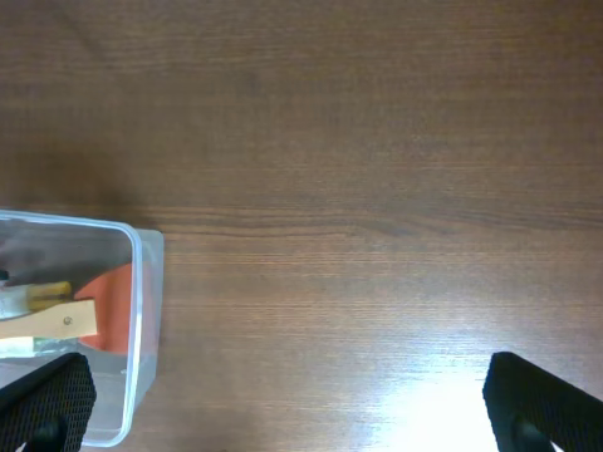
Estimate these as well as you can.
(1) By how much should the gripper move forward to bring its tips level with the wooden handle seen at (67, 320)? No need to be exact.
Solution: 24cm
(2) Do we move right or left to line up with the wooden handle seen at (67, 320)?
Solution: left
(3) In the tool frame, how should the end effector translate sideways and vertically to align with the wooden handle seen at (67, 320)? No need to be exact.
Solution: left by 21cm and down by 18cm
